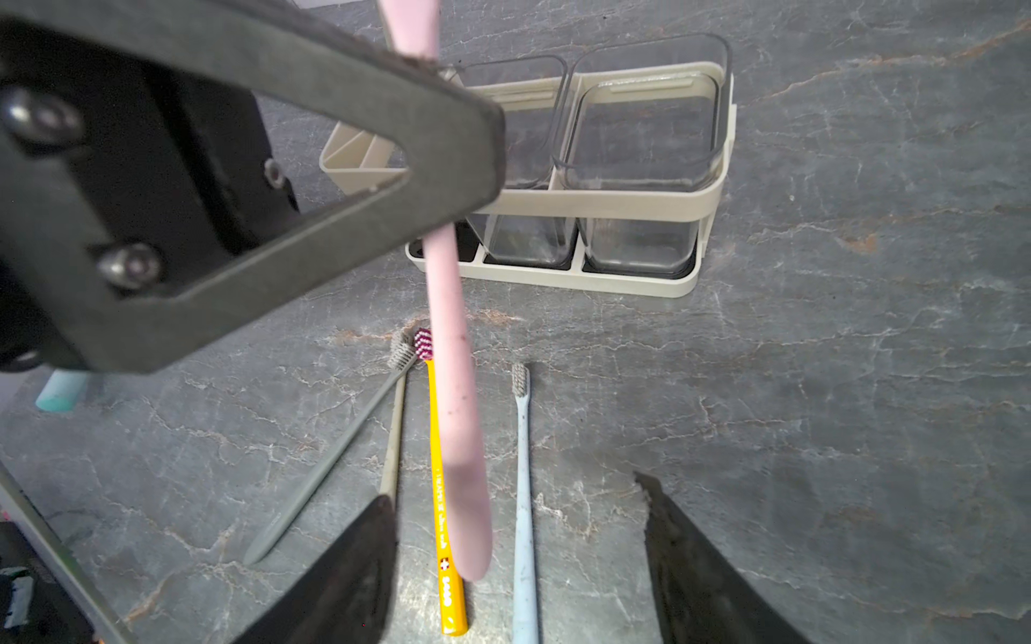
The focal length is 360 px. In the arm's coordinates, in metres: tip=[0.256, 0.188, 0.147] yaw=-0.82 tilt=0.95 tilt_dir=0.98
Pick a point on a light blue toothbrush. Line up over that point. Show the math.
Light blue toothbrush: pixel (524, 502)
Spot straight below the gripper: (589, 509)
Offset right in the picture ≈ -0.038 m
Offset up in the picture ≈ 0.003 m
Picture right, in the arm's axes = (cos(yaw), sin(yaw)) = (cos(-0.82), sin(-0.82)) = (0.682, -0.731)
Picture up, in the arm's axes = (-sin(yaw), cos(yaw)) = (0.731, 0.682)
Move = offset right * picture right + offset up * picture up = -0.038 * (0.682, -0.731) + 0.003 * (0.731, 0.682) = (-0.024, 0.030) m
Target = tip + move = (0.256, 0.188) + (-0.024, 0.030) = (0.232, 0.218) m
Length of the move = sqrt((-0.024)^2 + 0.030^2) = 0.038 m
Lined up already (within 0.02 m)? 0.038 >= 0.02, so no
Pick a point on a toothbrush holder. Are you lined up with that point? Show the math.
Toothbrush holder: pixel (624, 202)
Spot straight below the gripper: (589, 509)
Offset right in the picture ≈ 0.040 m
Offset up in the picture ≈ 0.122 m
Picture right, in the arm's axes = (cos(yaw), sin(yaw)) = (cos(-0.82), sin(-0.82)) = (0.682, -0.731)
Picture up, in the arm's axes = (-sin(yaw), cos(yaw)) = (0.731, 0.682)
Move = offset right * picture right + offset up * picture up = 0.040 * (0.682, -0.731) + 0.122 * (0.731, 0.682) = (0.116, 0.054) m
Target = tip + move = (0.256, 0.188) + (0.116, 0.054) = (0.372, 0.242) m
Length of the move = sqrt(0.116^2 + 0.054^2) = 0.128 m
Lined up (within 0.02 m)? 0.128 >= 0.02, so no
